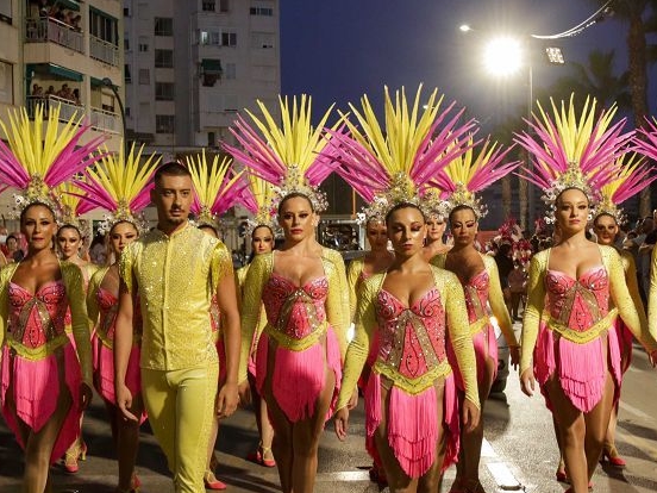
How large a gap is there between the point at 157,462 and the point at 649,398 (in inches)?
265

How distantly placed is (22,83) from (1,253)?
25.1 m

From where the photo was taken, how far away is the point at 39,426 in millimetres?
6737

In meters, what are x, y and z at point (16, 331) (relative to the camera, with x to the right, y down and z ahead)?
(-1.89, 0.52, 6.91)

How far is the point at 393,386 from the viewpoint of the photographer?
6167mm

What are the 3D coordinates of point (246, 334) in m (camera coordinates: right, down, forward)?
(-0.48, 0.51, 6.75)

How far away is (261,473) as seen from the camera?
9.64 meters

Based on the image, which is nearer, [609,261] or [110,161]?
[609,261]

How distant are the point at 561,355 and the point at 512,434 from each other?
4123 mm

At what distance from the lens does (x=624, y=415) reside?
12.7 m

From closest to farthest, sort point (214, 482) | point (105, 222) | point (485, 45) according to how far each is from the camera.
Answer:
point (214, 482)
point (105, 222)
point (485, 45)

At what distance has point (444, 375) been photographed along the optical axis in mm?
6190

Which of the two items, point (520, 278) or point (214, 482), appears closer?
point (214, 482)

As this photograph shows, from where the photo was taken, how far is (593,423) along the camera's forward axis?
761cm

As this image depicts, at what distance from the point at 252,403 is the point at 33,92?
110 ft

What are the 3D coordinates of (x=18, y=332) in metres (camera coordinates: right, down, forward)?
(-1.87, 0.52, 6.90)

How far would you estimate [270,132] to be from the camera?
887 cm

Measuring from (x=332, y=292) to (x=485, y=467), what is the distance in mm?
3141

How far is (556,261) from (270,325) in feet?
6.49

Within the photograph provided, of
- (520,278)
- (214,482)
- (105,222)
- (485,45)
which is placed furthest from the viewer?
(485,45)

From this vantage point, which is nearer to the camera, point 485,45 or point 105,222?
point 105,222

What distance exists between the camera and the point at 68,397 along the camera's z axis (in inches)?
270

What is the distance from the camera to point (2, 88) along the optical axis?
4094 centimetres
